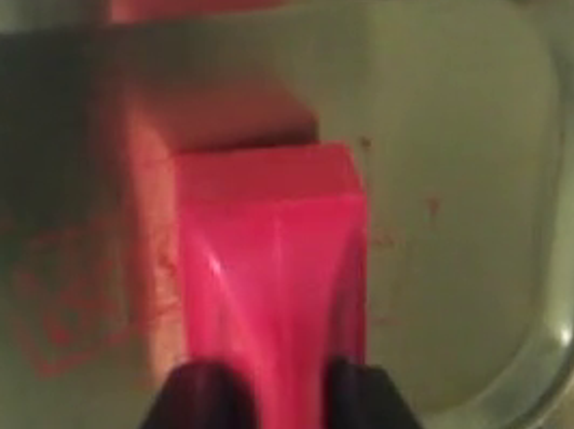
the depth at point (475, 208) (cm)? 14.8 centimeters
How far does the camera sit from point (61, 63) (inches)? 4.7 inches
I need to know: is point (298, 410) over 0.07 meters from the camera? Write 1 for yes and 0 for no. 1
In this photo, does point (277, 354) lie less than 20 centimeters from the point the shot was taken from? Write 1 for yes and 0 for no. 1
